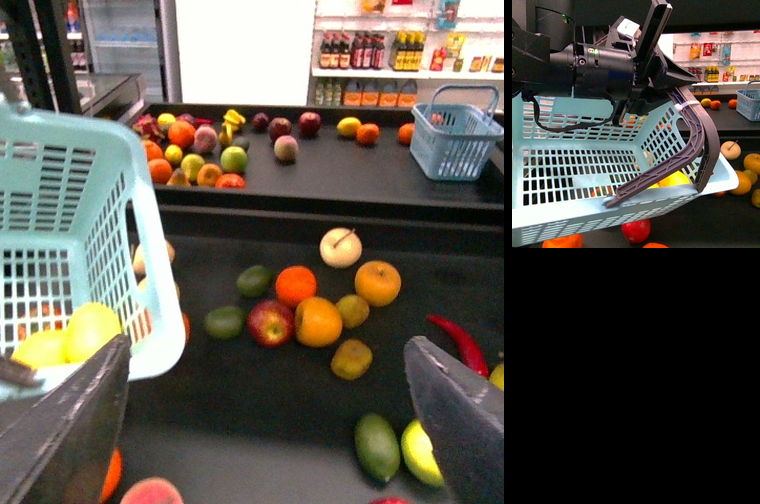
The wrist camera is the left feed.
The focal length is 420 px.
Operator: Is the green mango near 378,446 at a shallower depth than the spot at 410,144? Write 1 for yes and 0 for no.
Robot: 1
Operator: Of the red chili near 459,338 and the spot at 344,408, which has the smaller depth?
Robot: the spot at 344,408
Operator: Range to the tray near 241,421?
Robot: 61.7 cm
Operator: Now find how far the red apple near 270,322 is from the green mango near 378,446.
Robot: 24.8 cm
Operator: Could you check which is nearer to the camera, the spot at 17,104 or the small blue basket near 457,137?
Robot: the spot at 17,104
Operator: hey which is further back, the red apple near 270,322 or the spot at 32,271
Robot: the red apple near 270,322
